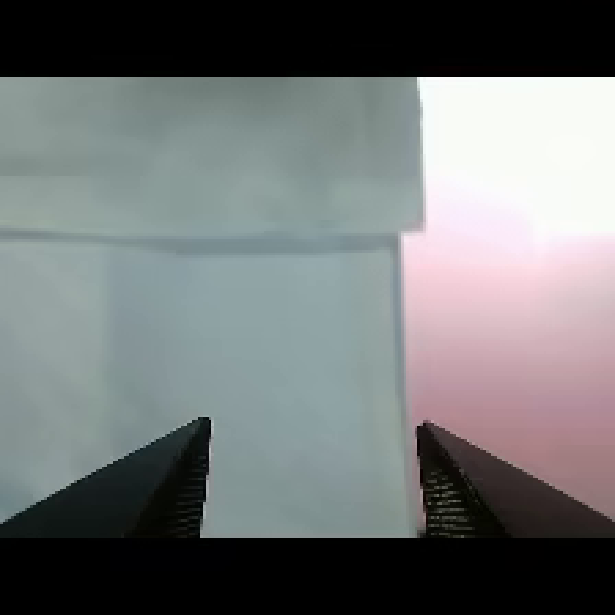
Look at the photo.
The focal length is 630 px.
Looking through the camera, pixel (355, 171) is about twenty-seven centimetres away.
Between pixel (476, 454) and pixel (468, 377), the one more in the foreground is pixel (476, 454).
The estimated depth of pixel (454, 130) from the camera is twenty-five centimetres.
The distance from the camera to pixel (182, 503) is fourteen centimetres.
The distance of pixel (182, 503) from pixel (355, 171) is about eighteen centimetres.
Looking at pixel (163, 459) and pixel (553, 512), the one further back is pixel (163, 459).
